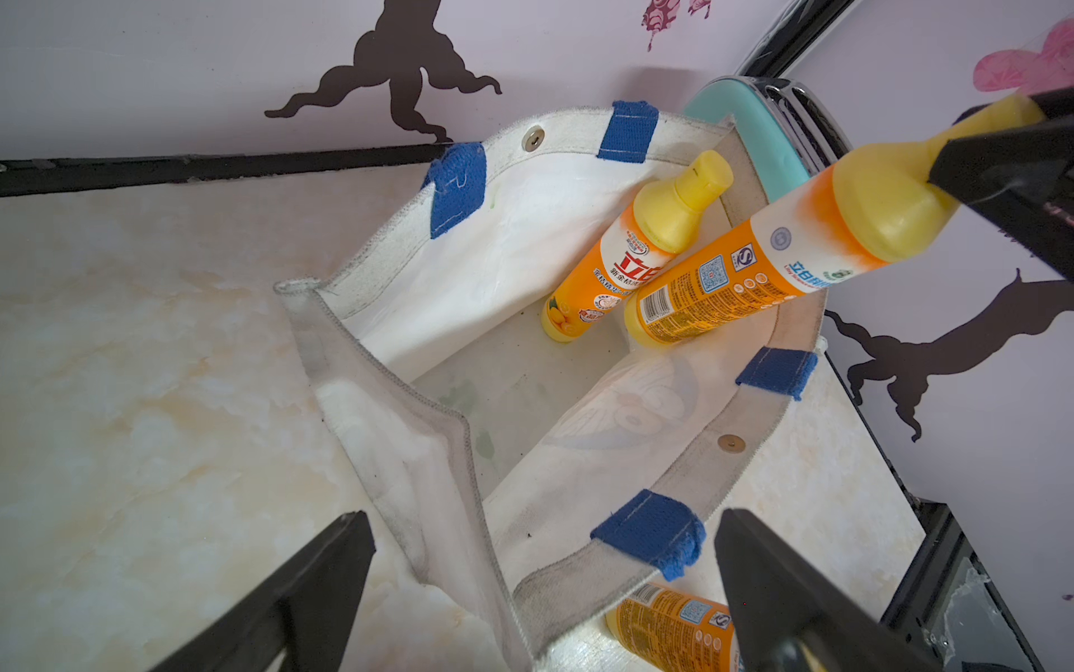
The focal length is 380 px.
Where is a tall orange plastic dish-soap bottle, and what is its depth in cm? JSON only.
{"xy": [867, 215], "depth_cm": 16.7}
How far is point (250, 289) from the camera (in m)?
0.329
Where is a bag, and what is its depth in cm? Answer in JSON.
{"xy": [606, 430], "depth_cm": 24.2}
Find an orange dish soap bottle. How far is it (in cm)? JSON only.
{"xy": [650, 234], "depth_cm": 26.9}
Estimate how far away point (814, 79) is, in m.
0.635
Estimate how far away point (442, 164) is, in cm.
16.8
